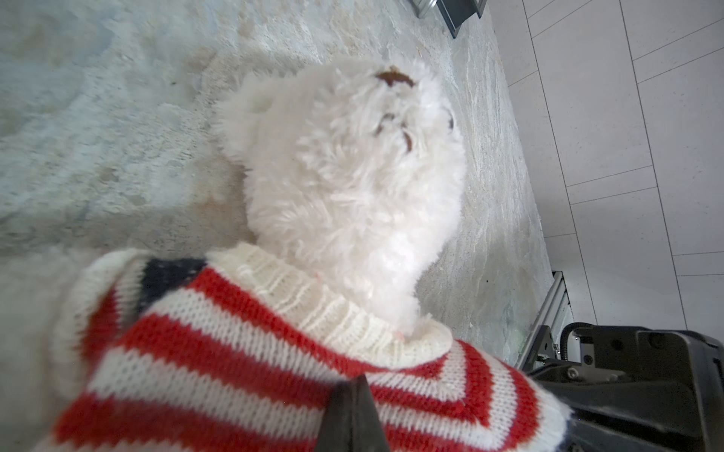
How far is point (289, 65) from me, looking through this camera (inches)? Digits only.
7.0
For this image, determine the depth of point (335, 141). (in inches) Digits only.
3.7
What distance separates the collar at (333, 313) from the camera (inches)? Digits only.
3.3
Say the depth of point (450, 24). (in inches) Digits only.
14.2
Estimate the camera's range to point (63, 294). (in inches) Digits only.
3.8
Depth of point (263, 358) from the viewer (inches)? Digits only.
3.0
